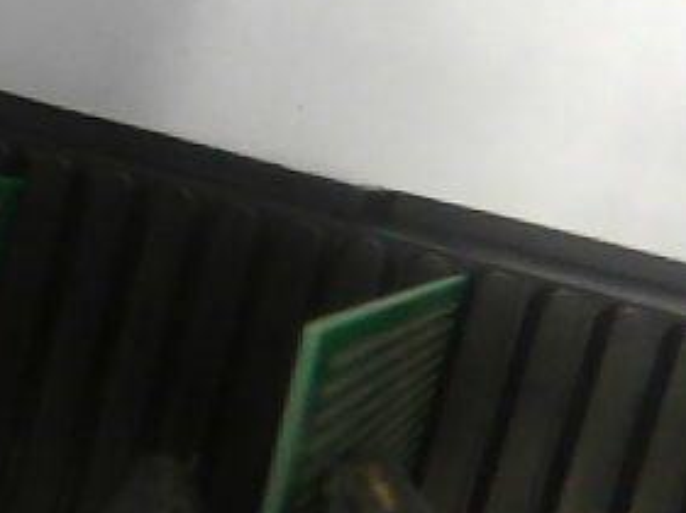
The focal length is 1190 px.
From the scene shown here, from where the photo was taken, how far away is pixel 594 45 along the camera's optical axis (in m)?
0.208

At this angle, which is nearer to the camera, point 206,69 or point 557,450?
point 557,450

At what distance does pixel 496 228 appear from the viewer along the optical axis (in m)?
0.206

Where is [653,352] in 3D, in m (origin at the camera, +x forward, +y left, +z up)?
(0.170, -0.043, -0.013)

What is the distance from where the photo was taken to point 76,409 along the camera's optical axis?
17.3 cm

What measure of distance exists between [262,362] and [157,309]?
17 millimetres

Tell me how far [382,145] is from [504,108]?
0.022 metres

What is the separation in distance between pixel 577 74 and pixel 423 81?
26 mm

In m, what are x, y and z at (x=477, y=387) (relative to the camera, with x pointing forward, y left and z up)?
(0.171, -0.019, -0.018)

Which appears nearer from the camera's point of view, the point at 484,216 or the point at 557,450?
the point at 557,450

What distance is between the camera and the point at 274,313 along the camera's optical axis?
0.171 meters

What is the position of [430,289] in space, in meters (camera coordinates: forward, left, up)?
(0.149, -0.011, -0.004)

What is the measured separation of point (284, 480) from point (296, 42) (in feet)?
0.387

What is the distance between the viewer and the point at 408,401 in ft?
0.507

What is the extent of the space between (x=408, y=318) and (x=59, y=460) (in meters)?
0.064

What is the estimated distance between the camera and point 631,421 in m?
0.171

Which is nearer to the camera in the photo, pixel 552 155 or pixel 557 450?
pixel 557 450

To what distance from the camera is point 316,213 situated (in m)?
0.173

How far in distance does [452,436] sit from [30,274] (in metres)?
0.065

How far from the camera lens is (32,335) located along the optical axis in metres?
0.173

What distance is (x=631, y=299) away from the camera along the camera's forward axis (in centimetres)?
17.3
